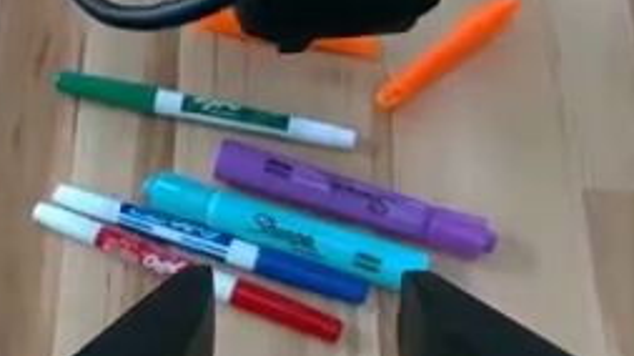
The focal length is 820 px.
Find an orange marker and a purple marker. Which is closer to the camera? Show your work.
Orange marker: pixel (487, 21), depth ≈ 38.1 cm
Purple marker: pixel (286, 179), depth ≈ 34.1 cm
Compare the depths: 34.1 < 38.1
Closer: purple marker
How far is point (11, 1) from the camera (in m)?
0.388
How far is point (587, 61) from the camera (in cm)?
38.6
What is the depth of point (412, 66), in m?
0.374
